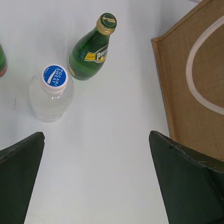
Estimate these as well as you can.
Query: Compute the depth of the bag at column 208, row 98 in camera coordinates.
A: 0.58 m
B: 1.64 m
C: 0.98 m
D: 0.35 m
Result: D
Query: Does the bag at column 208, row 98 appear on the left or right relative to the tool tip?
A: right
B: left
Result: A
